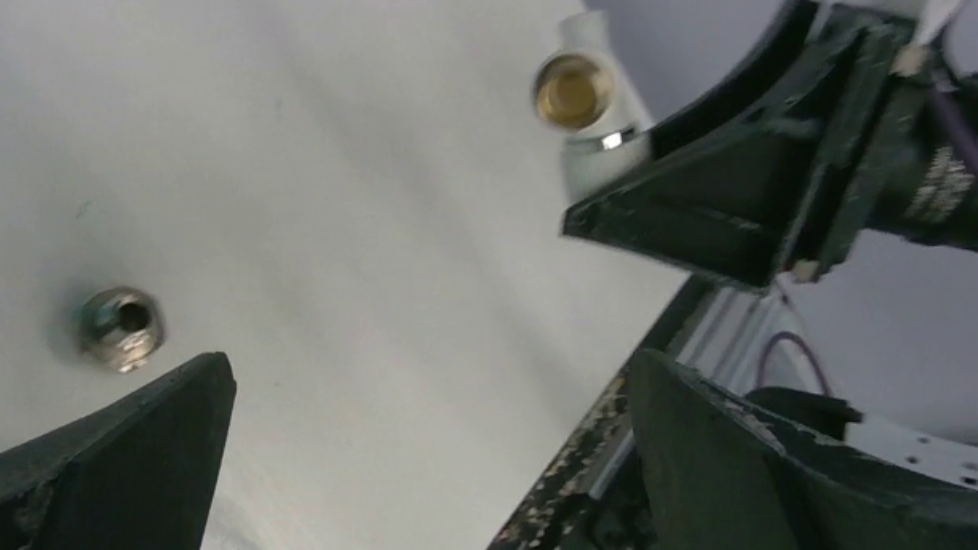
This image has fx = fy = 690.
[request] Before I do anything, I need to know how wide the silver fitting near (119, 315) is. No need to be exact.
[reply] I'd put it at 0.04 m.
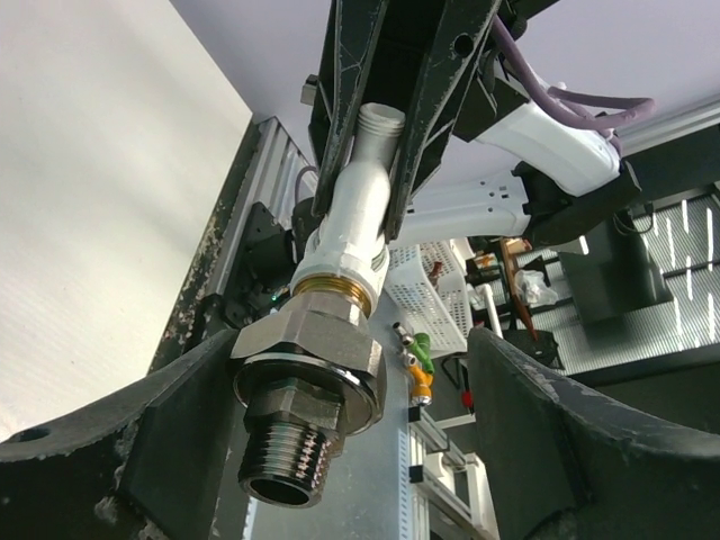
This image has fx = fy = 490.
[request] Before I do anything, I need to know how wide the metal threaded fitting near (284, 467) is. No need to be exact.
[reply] I'd put it at 0.02 m.
